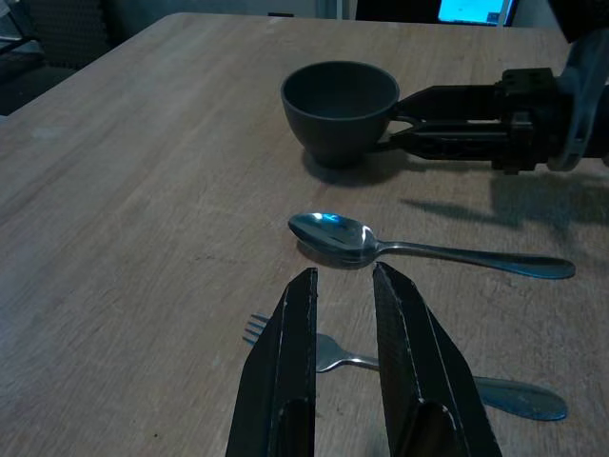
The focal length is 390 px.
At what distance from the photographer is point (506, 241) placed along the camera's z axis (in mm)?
287

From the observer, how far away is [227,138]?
40.5 centimetres

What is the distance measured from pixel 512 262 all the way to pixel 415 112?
0.451 ft

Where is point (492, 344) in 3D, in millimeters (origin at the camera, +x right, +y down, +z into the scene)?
(111, 69, 231)

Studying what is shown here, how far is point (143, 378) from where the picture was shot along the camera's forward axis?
22.9 cm

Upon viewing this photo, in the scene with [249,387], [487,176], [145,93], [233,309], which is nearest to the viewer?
[249,387]

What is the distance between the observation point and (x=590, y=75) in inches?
8.83

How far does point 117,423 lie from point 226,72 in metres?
0.436

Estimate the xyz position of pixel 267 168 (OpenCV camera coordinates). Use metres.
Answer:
(-0.036, -0.056, 0.364)

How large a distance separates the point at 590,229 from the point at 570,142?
0.275 feet

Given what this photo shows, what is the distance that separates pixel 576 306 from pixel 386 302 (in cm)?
21.9

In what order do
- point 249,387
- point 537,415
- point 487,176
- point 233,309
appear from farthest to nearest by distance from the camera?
point 487,176, point 233,309, point 537,415, point 249,387

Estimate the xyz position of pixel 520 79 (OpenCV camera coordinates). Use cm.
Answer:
(14.5, -10.1, 26.4)

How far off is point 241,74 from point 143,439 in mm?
435

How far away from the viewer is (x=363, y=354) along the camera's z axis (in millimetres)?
230

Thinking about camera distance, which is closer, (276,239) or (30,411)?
(30,411)

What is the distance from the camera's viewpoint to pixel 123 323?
10.12 inches

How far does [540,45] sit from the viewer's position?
49.8 centimetres

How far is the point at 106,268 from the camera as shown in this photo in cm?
29.3

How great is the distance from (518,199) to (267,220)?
205 millimetres

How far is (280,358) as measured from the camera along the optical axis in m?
0.073

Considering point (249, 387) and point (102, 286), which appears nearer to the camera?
point (249, 387)

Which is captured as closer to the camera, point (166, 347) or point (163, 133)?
point (166, 347)
